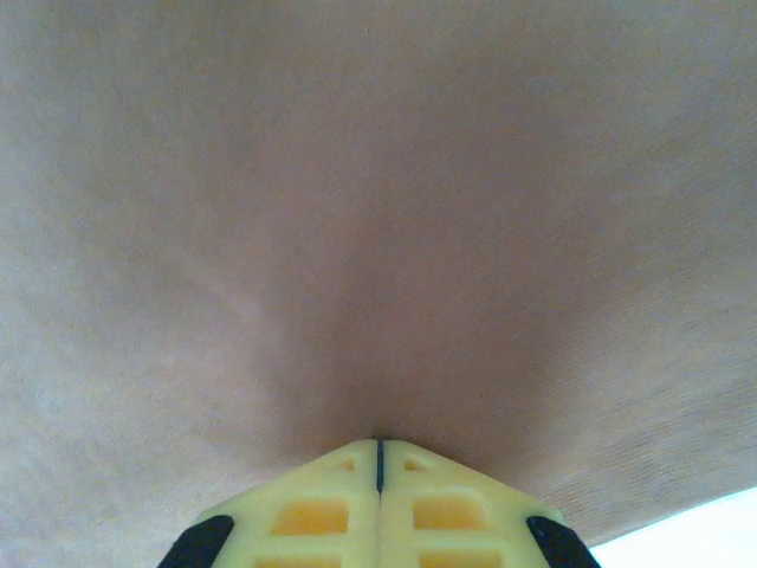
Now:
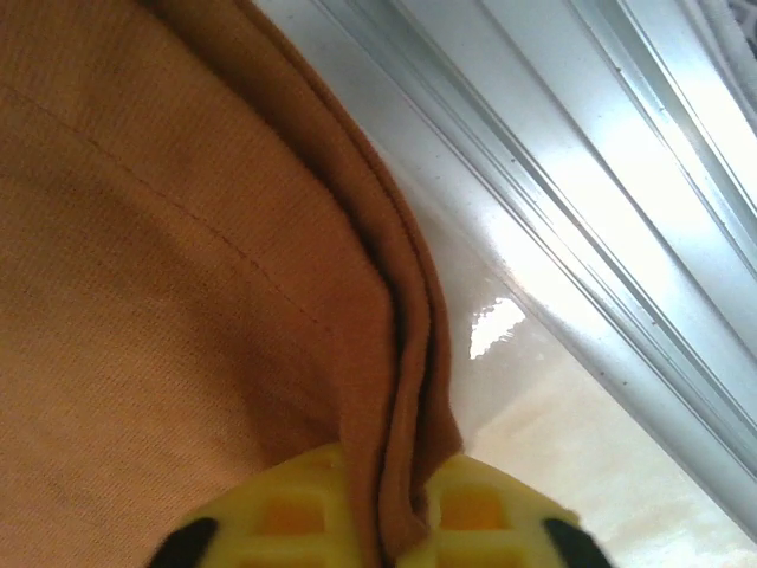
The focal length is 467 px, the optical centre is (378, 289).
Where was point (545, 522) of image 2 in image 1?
on the gripper
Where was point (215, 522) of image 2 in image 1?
on the gripper
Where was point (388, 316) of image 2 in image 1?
moved
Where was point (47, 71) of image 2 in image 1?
out of view
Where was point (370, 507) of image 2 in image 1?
on the gripper
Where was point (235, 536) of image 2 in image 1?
on the gripper
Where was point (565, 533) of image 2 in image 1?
on the gripper
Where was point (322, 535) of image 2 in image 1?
on the gripper
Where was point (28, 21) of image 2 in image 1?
out of view
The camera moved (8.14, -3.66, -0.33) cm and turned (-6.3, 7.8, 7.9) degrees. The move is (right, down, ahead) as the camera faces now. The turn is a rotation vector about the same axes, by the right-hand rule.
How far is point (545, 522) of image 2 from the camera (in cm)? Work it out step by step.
Match in image 1: it moves with the camera, so can't triangulate
Depth ≈ 6.6 cm
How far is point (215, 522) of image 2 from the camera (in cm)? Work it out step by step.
Match in image 1: it moves with the camera, so can't triangulate
Depth ≈ 6.6 cm
